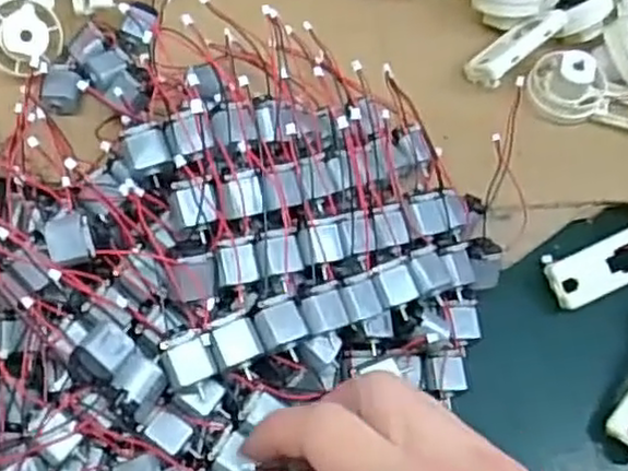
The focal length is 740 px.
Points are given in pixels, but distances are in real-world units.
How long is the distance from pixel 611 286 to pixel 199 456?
8.80 inches

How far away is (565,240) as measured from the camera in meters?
0.411

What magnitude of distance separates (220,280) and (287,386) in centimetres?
5.2

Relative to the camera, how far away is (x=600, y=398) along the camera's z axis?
375 millimetres

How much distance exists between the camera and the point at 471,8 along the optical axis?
44.6cm

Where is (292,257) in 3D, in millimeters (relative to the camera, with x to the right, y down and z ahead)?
(-10, 9, 309)

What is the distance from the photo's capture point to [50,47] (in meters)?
0.363

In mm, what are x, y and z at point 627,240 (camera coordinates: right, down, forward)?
(153, 2, 390)

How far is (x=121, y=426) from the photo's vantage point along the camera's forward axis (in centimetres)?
28.4

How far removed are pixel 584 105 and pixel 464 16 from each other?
3.37 inches

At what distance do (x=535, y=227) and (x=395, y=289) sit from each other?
0.112 meters

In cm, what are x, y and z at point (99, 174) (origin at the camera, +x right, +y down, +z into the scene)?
(-9.3, -2.6, 31.0)

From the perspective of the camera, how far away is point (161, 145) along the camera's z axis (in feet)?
0.998

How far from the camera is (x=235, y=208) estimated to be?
1.008ft

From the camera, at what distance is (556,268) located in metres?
0.387

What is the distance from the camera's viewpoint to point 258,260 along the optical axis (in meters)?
0.305

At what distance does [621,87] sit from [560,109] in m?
0.038
